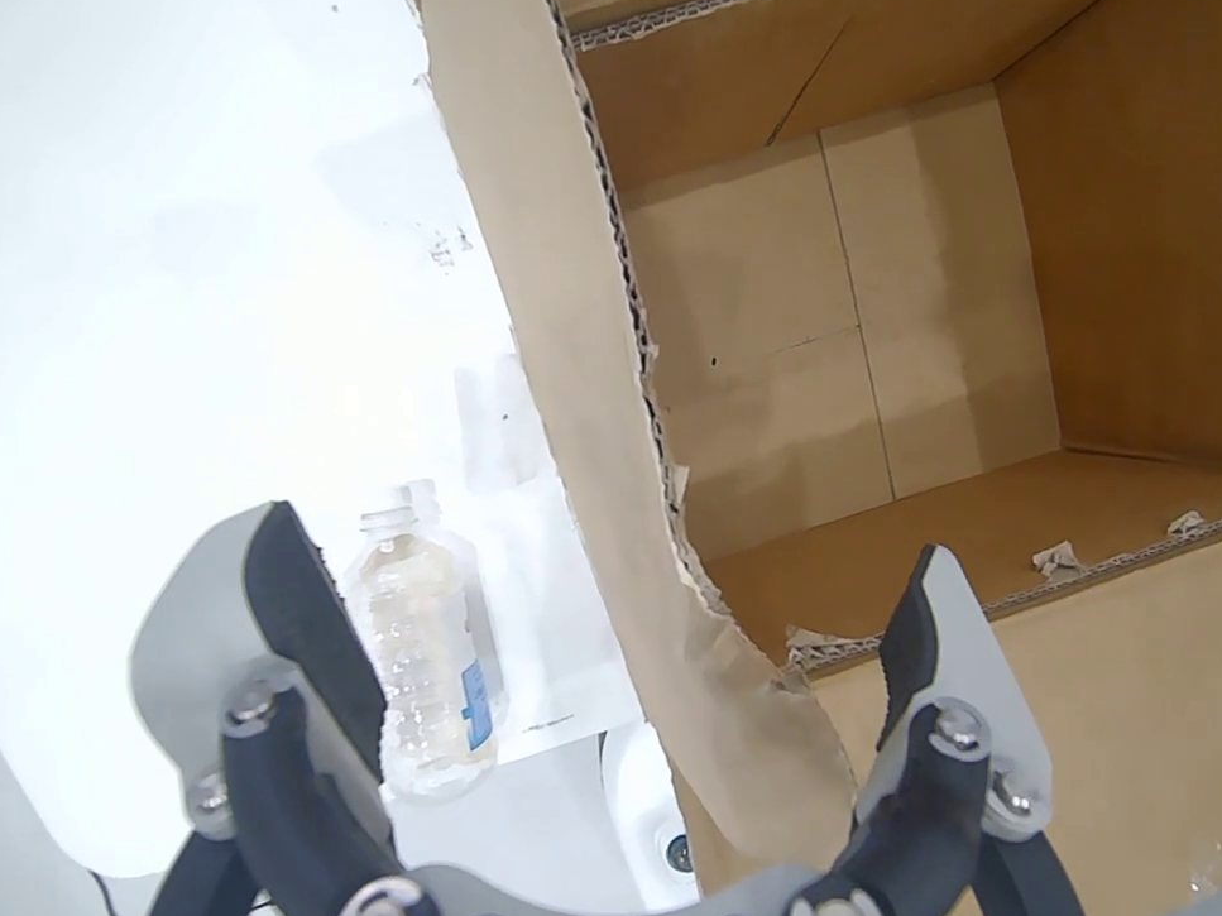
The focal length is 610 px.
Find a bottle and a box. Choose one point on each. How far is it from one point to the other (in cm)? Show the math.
Bottle: pixel (407, 593), depth ≈ 36.9 cm
Box: pixel (997, 204), depth ≈ 35.2 cm
Difference across the image ≈ 42.9 cm
Depth difference = 36.9 − 35.2 = 1.7 cm
Total distance = √(difference across the image² + depth difference²) = √(42.9² + 1.7²) = 42.9 cm
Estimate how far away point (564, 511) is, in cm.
37.6
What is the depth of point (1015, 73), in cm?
32.4
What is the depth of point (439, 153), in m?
0.334
